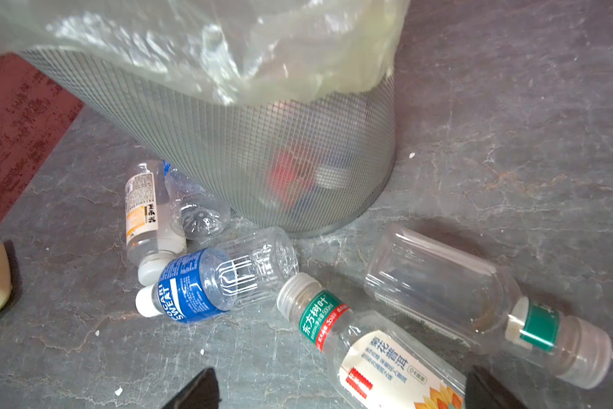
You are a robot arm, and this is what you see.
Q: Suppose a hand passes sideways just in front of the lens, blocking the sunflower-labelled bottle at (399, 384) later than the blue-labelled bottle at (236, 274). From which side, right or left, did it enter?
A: left
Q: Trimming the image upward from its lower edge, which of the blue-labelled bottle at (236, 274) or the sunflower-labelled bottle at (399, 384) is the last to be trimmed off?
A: the blue-labelled bottle
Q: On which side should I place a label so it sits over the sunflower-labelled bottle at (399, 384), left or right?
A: right
